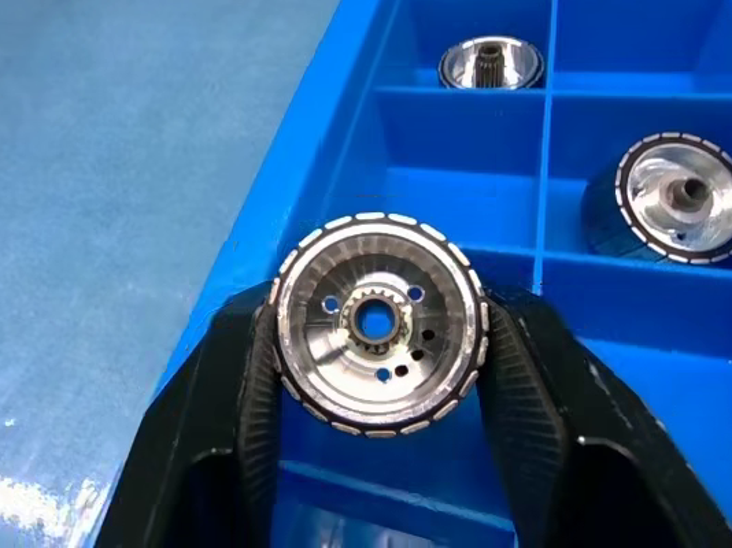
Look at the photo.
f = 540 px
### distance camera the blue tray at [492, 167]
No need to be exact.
0.17 m.

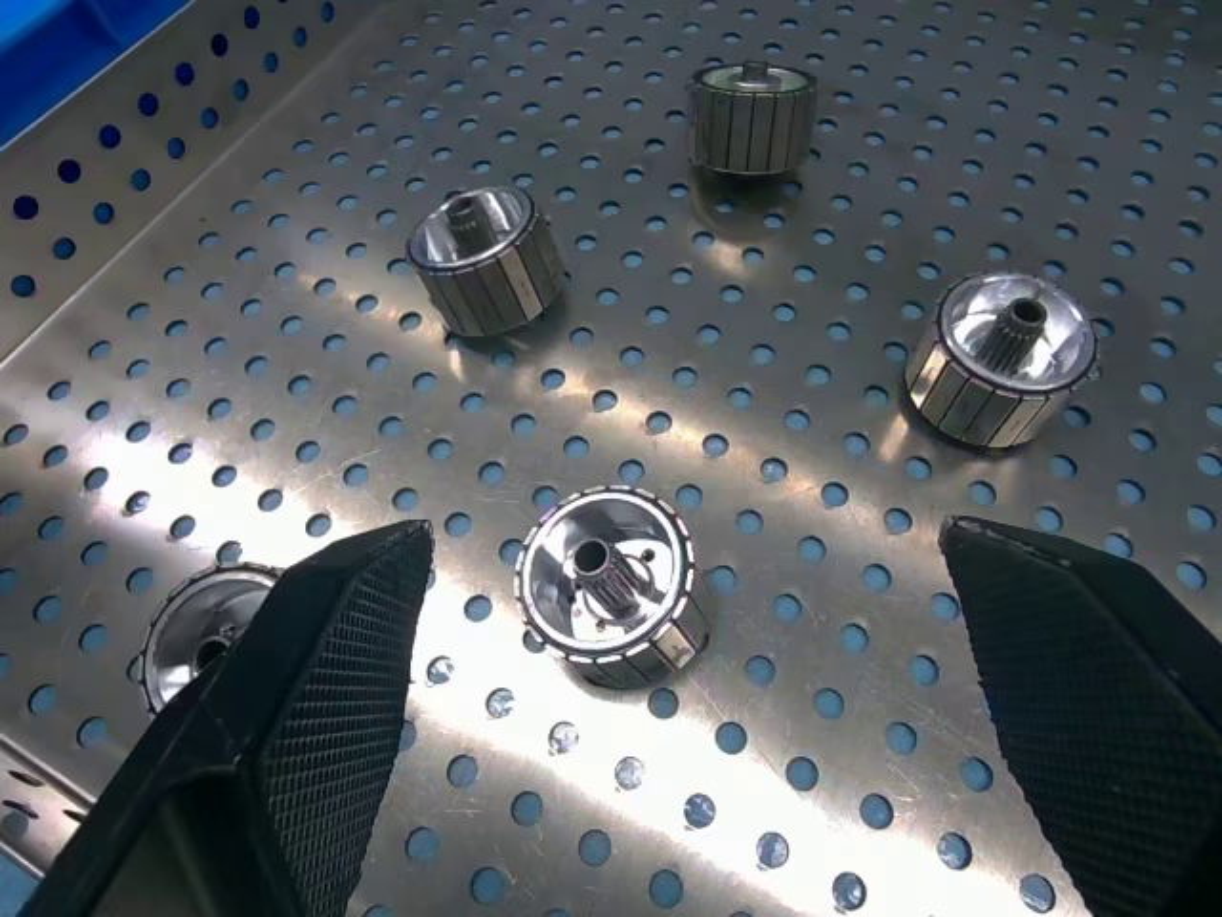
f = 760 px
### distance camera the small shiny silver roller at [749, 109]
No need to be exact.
0.21 m.

